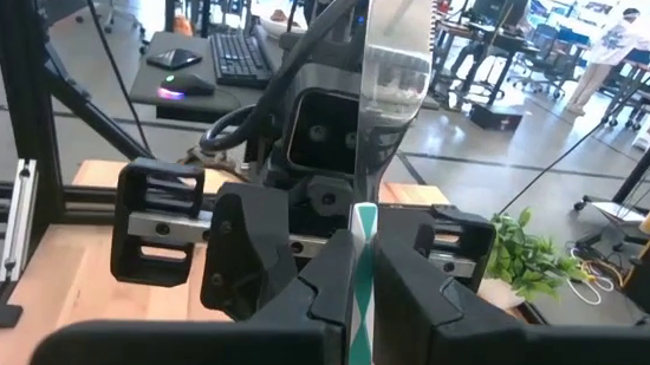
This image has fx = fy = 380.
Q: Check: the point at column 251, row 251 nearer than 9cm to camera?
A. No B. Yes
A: A
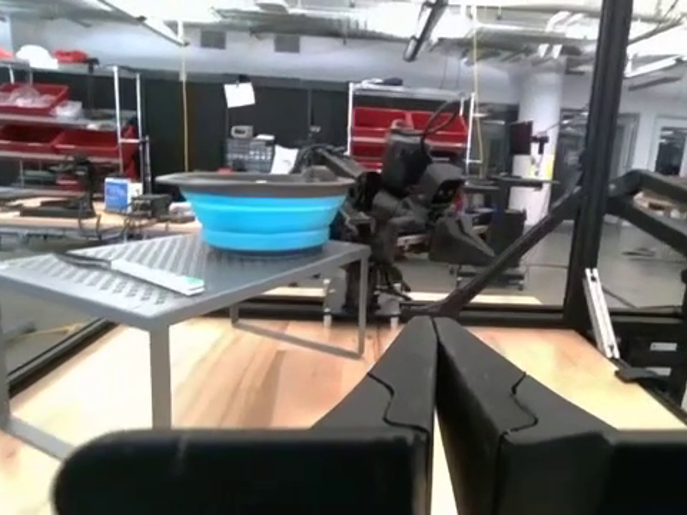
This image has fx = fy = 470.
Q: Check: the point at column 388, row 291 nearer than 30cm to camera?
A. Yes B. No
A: B
